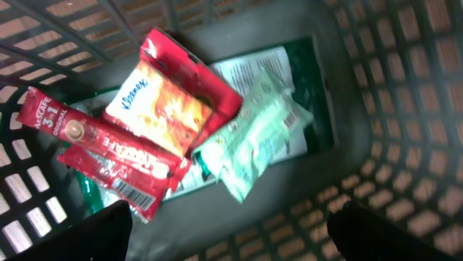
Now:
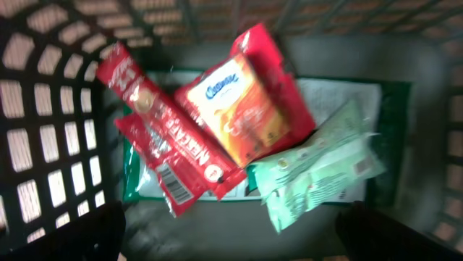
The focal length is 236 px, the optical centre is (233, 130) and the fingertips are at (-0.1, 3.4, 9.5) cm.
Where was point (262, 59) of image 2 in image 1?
[170, 58]
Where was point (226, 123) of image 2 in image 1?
[151, 124]
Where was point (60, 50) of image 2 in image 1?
out of view
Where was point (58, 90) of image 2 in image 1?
out of view
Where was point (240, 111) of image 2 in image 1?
[160, 109]
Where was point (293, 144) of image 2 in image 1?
[226, 121]
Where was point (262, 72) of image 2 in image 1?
[176, 69]
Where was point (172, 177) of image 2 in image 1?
[128, 188]
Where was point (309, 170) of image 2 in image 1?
[246, 139]
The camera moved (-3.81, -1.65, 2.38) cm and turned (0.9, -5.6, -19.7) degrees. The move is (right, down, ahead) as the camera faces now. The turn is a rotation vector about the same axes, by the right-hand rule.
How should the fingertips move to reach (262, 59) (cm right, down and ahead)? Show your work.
In image 1: (170, 58)
Lens distortion: small
With the camera's turn undone = (170, 58) rotated by (-0.9, 5.6, 19.7) degrees = (220, 50)
Parallax in x = 220 − 262 = -42 px
Pixels from centre = 220 − 233 = -13 px
Depth = (focal length × move right − pixels from centre × move ahead) / parallax = (236 × (-3.81) − (-13) × 2.38) / (-42) = (-899.16 − (-30.94)) / (-42) = -868.22 / (-42) = 20.7 cm
Right of the camera = (x − centre x) × depth / focal length = (262 − 233) × 20.7 / 236 = 2.5 cm
Down from the camera = (y − centre y) × depth / focal length = (59 − 130) × 20.7 / 236 = -6.2 cm
Offset = (right, down, depth) − fingertips = (2.5, -6.2, 20.7) − (-0.1, 3.4, 9.5) = (2.6, -9.6, 11.2) cm
Between the fingers? no
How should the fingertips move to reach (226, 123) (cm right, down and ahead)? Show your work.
In image 1: (151, 124)
Lens distortion: small
With the camera's turn undone = (151, 124) rotated by (-0.9, 5.6, 19.7) degrees = (182, 105)
Parallax in x = 182 − 226 = -44 px
Pixels from centre = 182 − 233 = -51 px
Depth = (focal length × move right − pixels from centre × move ahead) / parallax = (236 × (-3.81) − (-51) × 2.38) / (-44) = (-899.16 − (-121.38)) / (-44) = -777.78 / (-44) = 17.7 cm
Right of the camera = (x − centre x) × depth / focal length = (226 − 233) × 17.7 / 236 = -0.5 cm
Down from the camera = (y − centre y) × depth / focal length = (123 − 130) × 17.7 / 236 = -0.5 cm
Offset = (right, down, depth) − fingertips = (-0.5, -0.5, 17.7) − (-0.1, 3.4, 9.5) = (-0.4, -3.9, 8.2) cm
Between the fingers? no
